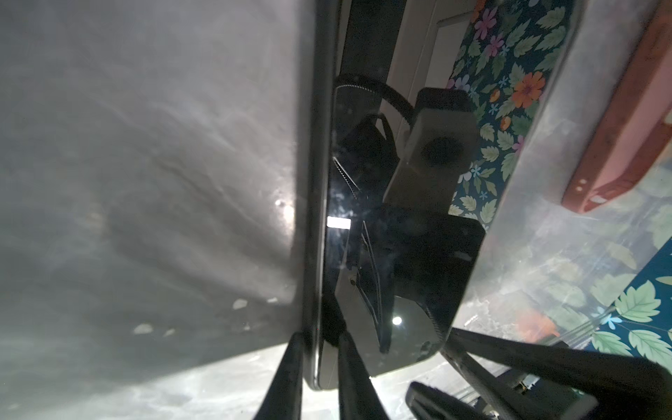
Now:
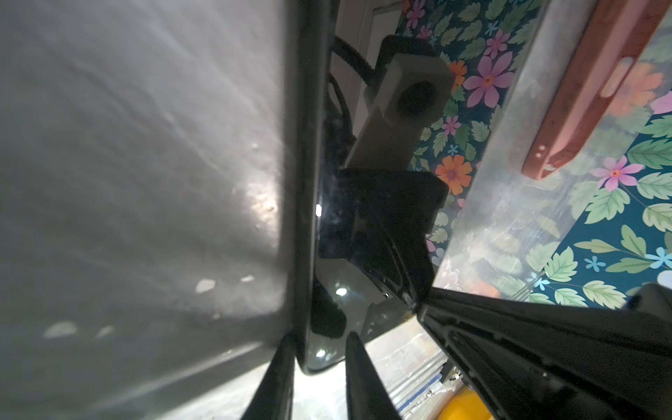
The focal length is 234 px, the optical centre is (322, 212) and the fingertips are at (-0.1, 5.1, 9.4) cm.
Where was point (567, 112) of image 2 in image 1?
[612, 146]
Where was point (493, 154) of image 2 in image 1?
[520, 190]
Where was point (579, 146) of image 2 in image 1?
[641, 174]
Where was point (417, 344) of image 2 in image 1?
[445, 370]
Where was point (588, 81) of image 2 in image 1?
[634, 115]
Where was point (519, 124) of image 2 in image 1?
[550, 160]
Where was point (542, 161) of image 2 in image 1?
[584, 195]
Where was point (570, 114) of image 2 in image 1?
[615, 148]
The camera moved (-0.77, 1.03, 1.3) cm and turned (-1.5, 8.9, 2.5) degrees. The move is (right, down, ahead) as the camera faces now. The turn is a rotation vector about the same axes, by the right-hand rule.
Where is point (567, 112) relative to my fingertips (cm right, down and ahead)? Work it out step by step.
Same point in image 1: (612, 146)
Lens distortion: small
Without the rotation = (612, 146) rotated by (1.5, -8.9, -2.5) degrees = (533, 140)
Disparity in x = 533 - 567 = -34 px
Pixels from centre = 533 - 322 = 211 px
Depth = (focal length × move right - pixels from centre × move ahead) / disparity = (234 × (-0.77) - 211 × 1.3) / (-34) = (-180.18 - 274.3) / (-34) = -454.48 / (-34) = 13.4 cm
Right of the camera ≈ 14.1 cm
Down from the camera ≈ -5.4 cm
From the fingertips = (right, down, depth) - fingertips = (14.1, -5.4, 13.4) - (-0.1, 5.1, 9.4) = (14.2, -10.5, 4.0) cm
Between the fingers? no
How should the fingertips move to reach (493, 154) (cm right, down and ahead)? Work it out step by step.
Same point in image 1: (520, 190)
Lens distortion: small
Without the rotation = (520, 190) rotated by (1.5, -8.9, -2.5) degrees = (464, 179)
Disparity in x = 464 - 493 = -29 px
Pixels from centre = 464 - 322 = 142 px
Depth = (focal length × move right - pixels from centre × move ahead) / disparity = (234 × (-0.77) - 142 × 1.3) / (-29) = (-180.18 - 184.6) / (-29) = -364.78 / (-29) = 12.6 cm
Right of the camera ≈ 9.3 cm
Down from the camera ≈ -2.9 cm
From the fingertips = (right, down, depth) - fingertips = (9.3, -2.9, 12.6) - (-0.1, 5.1, 9.4) = (9.4, -8.0, 3.2) cm
Between the fingers? no
